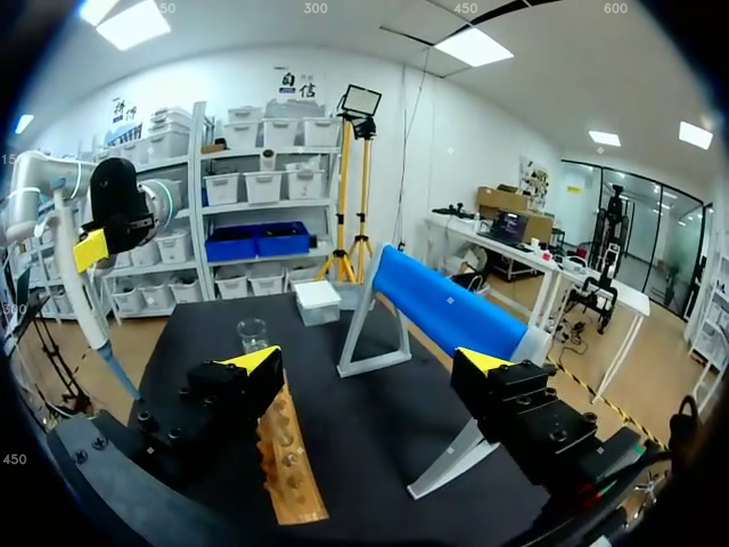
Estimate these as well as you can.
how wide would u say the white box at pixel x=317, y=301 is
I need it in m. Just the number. 0.113
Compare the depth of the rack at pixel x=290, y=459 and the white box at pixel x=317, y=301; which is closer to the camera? rack
